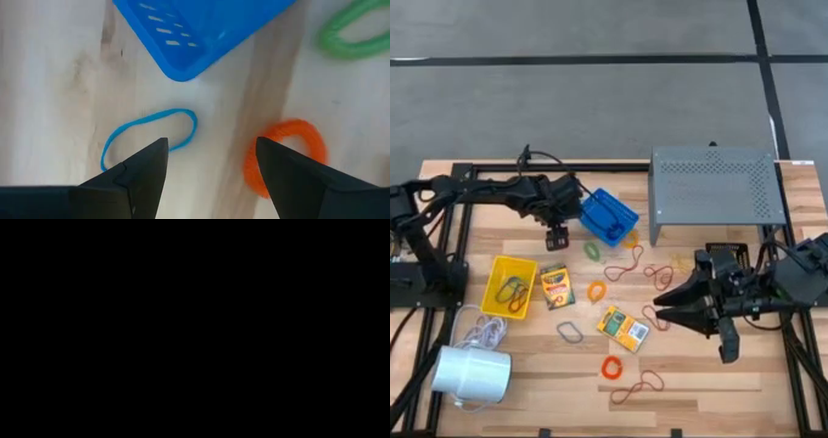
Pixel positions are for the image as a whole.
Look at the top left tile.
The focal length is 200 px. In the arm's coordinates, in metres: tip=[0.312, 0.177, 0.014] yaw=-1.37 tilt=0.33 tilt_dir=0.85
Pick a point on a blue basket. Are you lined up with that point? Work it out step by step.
Blue basket: pixel (195, 30)
Spot straight below the gripper: (219, 136)
Offset right in the picture: about -0.015 m
Offset up in the picture: about 0.069 m
Picture right, in the arm's axes = (cos(yaw), sin(yaw)) = (cos(-1.37), sin(-1.37)) = (0.199, -0.980)
Picture up, in the arm's axes = (-sin(yaw), cos(yaw)) = (0.980, 0.199)
Move = offset right * picture right + offset up * picture up = -0.015 * (0.199, -0.980) + 0.069 * (0.980, 0.199) = (0.065, 0.028) m
New position = tip + move = (0.312, 0.177) + (0.065, 0.028) = (0.377, 0.205) m
Distance to move = sqrt(0.065^2 + 0.028^2) = 0.071 m
Lined up (within 0.02 m)? 0.071 >= 0.02, so no
